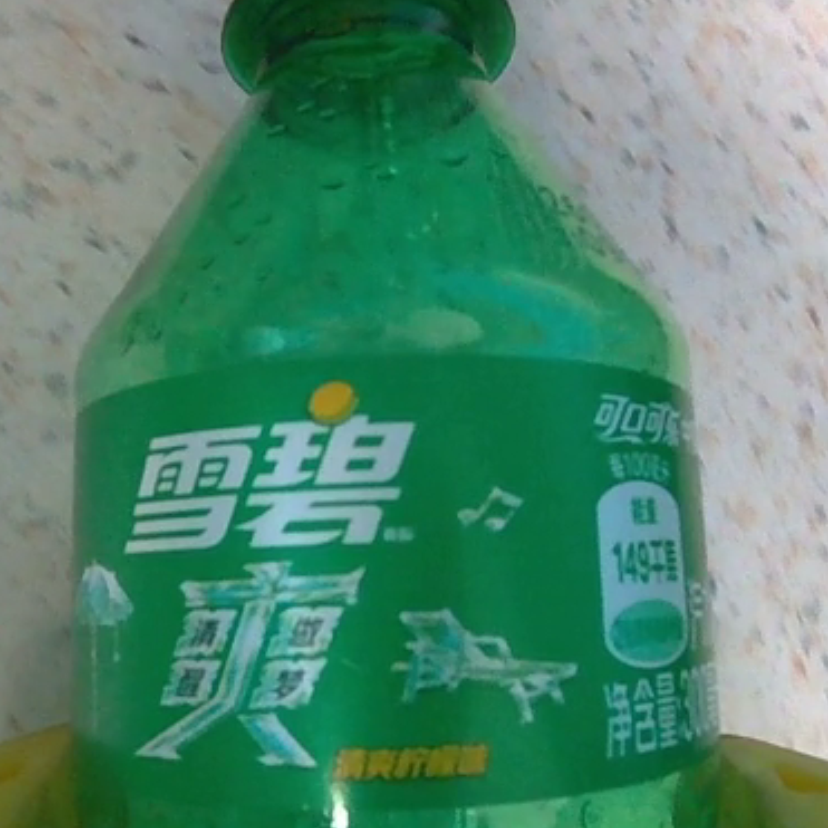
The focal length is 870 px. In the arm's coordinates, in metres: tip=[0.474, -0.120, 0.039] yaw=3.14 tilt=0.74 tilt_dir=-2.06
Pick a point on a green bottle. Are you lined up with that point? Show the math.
Green bottle: at (398, 719)
Where the gripper would land if lowered straight down: (397, 782)
Gap right in the image ≈ -0.012 m
Gap up in the image ≈ 0.010 m
Image right, in the arm's axes = (cos(yaw), sin(yaw)) = (cos(3.14), sin(3.14)) = (-1.000, 0.002)
Image up, in the arm's axes = (-sin(yaw), cos(yaw)) = (-0.002, -1.000)
Move = gap right × image right + gap up × image up = -0.012 × (-1.000, 0.002) + 0.010 × (-0.002, -1.000) = (0.012, -0.010) m
New position = tip + move = (0.474, -0.120) + (0.012, -0.010) = (0.486, -0.130) m
Distance to move = √(0.012² + (-0.010)²) = 0.016 m
Lined up (within 0.02 m)? 0.016 < 0.02, so yes
